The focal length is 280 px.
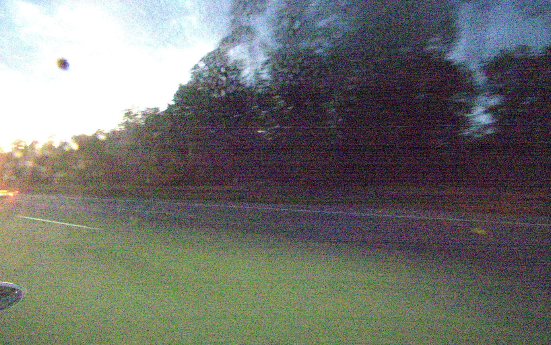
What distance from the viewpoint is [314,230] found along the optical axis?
8318 mm

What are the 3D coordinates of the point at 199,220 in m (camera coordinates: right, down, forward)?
(-2.87, 1.54, 10.61)

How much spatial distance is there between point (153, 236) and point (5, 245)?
3239 millimetres

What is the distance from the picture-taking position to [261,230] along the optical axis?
843 centimetres

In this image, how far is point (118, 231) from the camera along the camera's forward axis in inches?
331

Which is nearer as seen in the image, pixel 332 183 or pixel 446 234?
pixel 446 234

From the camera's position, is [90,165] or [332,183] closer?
[332,183]

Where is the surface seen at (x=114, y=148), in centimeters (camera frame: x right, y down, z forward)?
(-3727, -644, 6516)

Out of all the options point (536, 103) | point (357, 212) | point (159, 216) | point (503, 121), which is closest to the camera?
point (159, 216)

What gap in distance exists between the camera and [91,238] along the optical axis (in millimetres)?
7413

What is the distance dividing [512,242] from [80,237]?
10993 millimetres

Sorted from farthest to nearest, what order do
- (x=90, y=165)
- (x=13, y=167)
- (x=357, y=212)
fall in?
1. (x=90, y=165)
2. (x=13, y=167)
3. (x=357, y=212)

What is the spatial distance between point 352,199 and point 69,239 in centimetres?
1405

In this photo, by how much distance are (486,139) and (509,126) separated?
3.93 meters

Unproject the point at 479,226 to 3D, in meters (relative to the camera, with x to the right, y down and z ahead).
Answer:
(6.58, 1.50, 9.08)

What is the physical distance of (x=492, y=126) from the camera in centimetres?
5589

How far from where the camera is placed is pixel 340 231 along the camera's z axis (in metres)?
8.14

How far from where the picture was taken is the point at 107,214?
1225 centimetres

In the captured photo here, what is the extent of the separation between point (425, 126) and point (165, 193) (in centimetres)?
3579

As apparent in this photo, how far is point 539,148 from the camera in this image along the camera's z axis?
4878cm

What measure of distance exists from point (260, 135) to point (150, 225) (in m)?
32.2

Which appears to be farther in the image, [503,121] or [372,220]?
[503,121]

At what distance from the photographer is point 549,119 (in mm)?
51531
